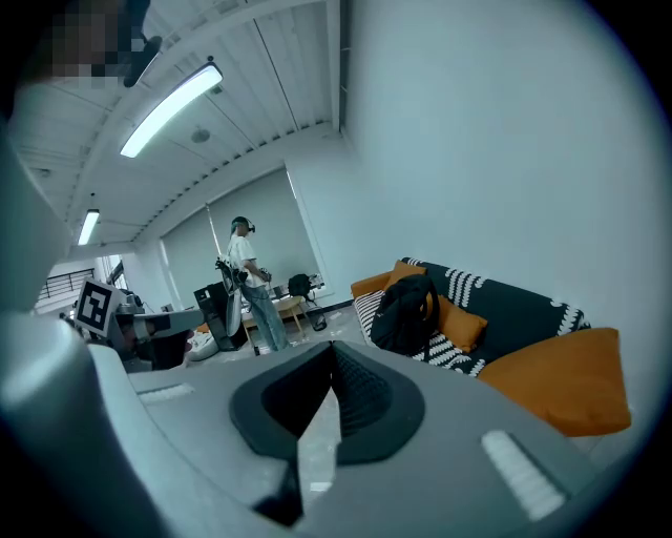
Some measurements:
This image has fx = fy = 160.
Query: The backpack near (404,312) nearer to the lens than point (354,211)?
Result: yes
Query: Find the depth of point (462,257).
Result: About 0.80 m from the camera.
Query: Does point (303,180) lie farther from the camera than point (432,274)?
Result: yes
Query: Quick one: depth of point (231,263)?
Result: 1.51 m from the camera.
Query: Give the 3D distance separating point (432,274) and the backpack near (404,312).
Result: Straight line: 0.54 m.
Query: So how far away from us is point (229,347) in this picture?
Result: It's roughly 2.03 m from the lens.
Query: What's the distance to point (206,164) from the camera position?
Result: I'd say 1.89 m.
